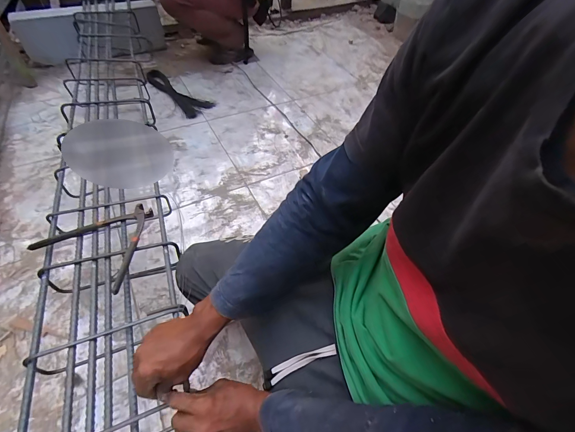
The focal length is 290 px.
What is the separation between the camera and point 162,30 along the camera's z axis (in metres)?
1.661

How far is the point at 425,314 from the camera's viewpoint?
267 millimetres

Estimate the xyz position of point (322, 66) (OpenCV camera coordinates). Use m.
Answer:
(0.182, -0.778, 1.525)

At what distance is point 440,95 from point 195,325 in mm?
372

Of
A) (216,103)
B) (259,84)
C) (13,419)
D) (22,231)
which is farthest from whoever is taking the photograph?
(259,84)

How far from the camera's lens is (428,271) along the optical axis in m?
0.245

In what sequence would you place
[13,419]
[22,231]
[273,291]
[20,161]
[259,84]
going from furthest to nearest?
[259,84], [20,161], [22,231], [13,419], [273,291]

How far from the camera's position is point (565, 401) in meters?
0.160

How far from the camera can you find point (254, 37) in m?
1.696

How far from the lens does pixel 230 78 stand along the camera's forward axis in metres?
1.393

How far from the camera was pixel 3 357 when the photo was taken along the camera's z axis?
62.0 centimetres

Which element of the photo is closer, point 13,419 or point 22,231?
point 13,419

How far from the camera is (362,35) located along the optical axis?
1851mm

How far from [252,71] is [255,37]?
0.377 metres

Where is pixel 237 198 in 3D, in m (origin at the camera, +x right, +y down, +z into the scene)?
(-0.162, -0.057, 0.940)

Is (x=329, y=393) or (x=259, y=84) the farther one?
(x=259, y=84)

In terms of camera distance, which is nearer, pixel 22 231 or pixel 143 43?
pixel 22 231

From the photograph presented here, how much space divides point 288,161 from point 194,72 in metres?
0.759

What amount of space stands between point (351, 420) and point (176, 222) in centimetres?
69.9

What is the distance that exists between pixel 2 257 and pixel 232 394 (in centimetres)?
78.0

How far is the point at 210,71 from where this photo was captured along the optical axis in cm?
144.5

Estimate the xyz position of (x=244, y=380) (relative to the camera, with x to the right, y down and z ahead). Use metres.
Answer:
(-0.092, 0.350, 0.622)

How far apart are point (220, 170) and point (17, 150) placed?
0.716 meters
